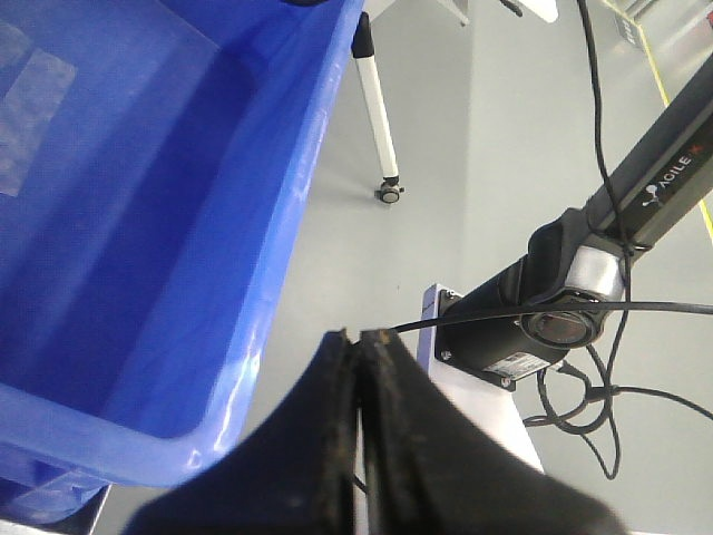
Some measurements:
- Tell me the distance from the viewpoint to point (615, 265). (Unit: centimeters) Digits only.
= 38.7
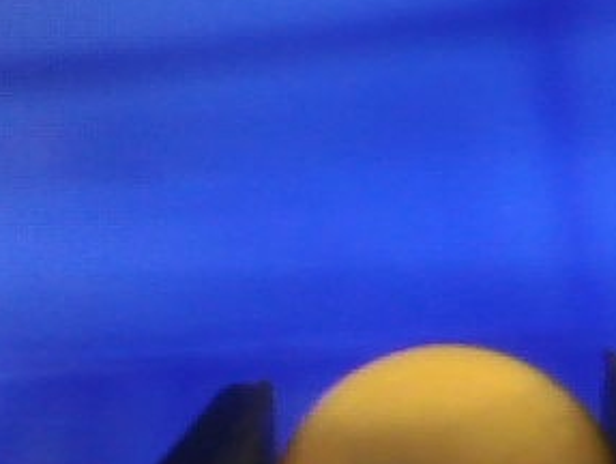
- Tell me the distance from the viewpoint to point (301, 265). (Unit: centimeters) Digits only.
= 19.6
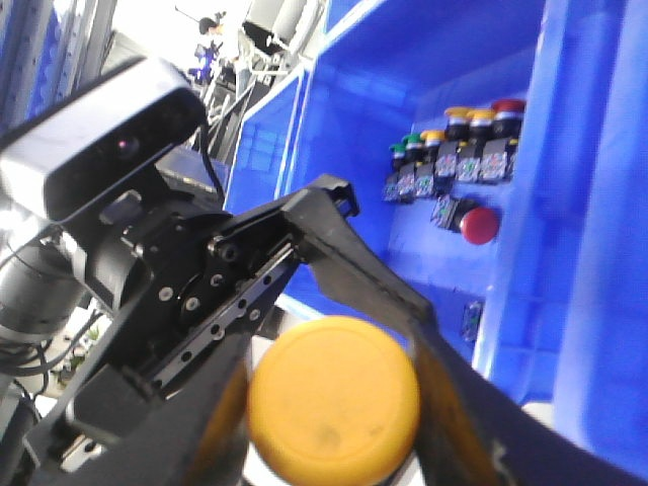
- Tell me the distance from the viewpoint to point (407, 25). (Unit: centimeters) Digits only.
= 50.7
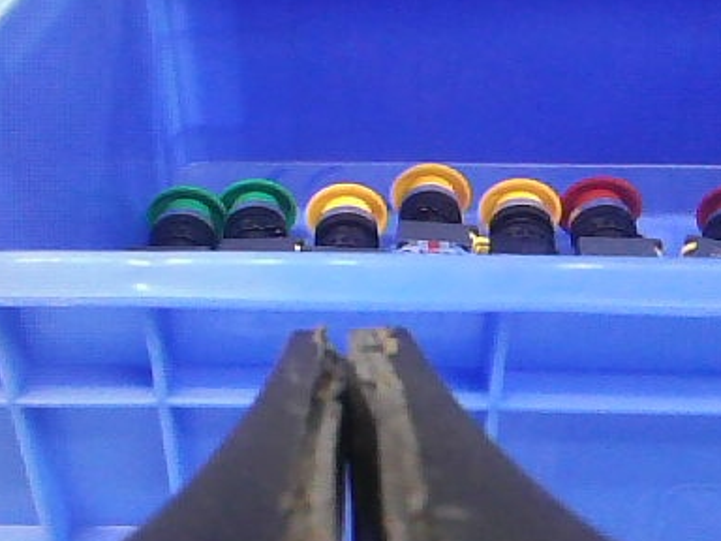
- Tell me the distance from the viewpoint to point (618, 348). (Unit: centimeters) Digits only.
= 17.8
